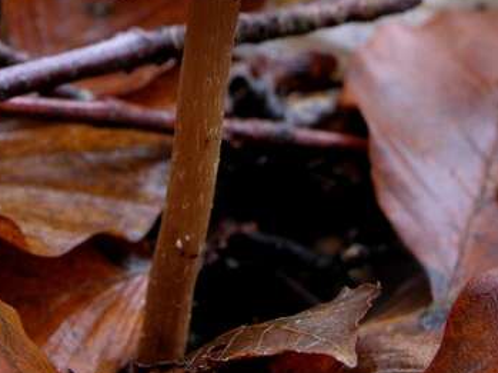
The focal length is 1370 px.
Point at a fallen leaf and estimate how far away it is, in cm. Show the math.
Location: (477, 135)
Endpoints: (445, 306), (483, 12)
Span in pixels = sqrt((483 - 445)^2 + (306 - 12)^2) = 296 px
Physical span ≈ 4.6 cm
Distance from the camera = focal length * physical span / span in pixels = 1370 * 4.6 / 296 = 21.3 cm
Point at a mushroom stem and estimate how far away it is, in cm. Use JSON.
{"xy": [189, 173], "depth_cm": 17.3}
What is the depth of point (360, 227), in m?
0.22
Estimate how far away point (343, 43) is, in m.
0.26
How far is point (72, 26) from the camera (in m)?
0.24
